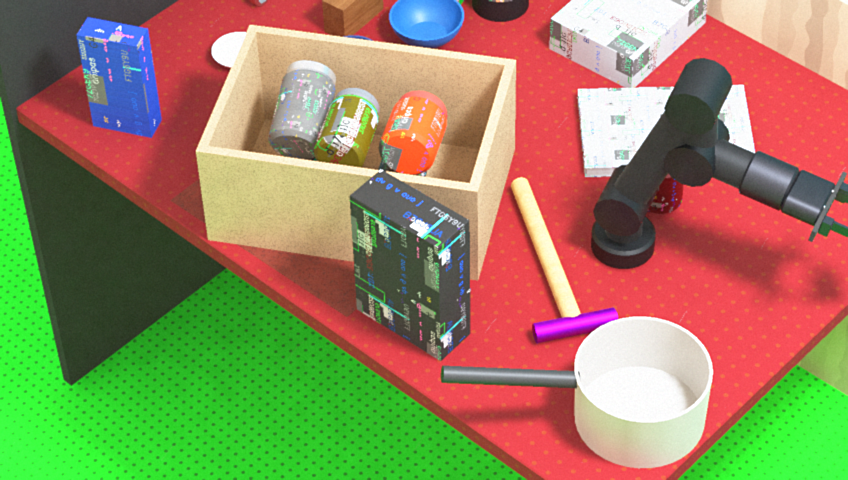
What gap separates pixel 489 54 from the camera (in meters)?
3.199

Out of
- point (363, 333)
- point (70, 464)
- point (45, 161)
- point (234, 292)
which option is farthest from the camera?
point (234, 292)

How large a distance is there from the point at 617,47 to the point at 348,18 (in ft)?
1.340

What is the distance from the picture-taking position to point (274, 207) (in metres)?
2.868

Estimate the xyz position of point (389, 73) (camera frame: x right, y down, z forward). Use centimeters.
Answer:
(-4.8, -23.3, 298.7)

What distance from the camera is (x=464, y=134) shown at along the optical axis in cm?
304.0

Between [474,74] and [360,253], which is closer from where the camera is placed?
[360,253]

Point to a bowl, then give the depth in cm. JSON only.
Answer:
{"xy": [426, 21], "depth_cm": 324.7}

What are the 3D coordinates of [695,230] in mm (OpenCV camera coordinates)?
(373, -13, 2939)

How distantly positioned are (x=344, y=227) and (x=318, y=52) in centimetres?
27.7

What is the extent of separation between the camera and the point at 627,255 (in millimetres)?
2867

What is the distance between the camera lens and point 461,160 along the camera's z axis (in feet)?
9.972

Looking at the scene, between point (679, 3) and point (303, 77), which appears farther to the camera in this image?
point (679, 3)

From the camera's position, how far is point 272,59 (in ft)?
9.902

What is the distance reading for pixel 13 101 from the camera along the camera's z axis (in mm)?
3128

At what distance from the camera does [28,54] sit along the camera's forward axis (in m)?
3.102

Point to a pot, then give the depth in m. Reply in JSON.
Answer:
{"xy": [625, 390], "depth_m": 2.741}

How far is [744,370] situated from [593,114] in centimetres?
49.9

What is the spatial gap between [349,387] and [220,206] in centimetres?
75.9
